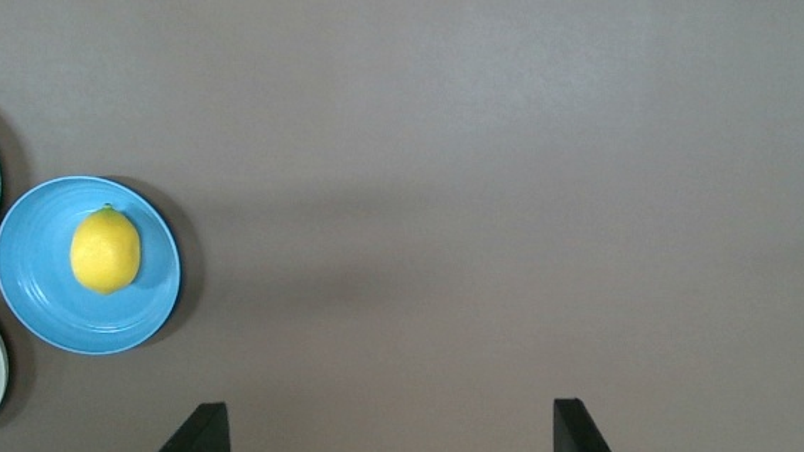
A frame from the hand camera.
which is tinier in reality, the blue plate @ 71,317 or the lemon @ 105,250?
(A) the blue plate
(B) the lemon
B
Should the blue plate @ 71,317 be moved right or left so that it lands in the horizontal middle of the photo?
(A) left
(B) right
B
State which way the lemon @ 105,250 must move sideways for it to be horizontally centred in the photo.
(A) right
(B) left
A
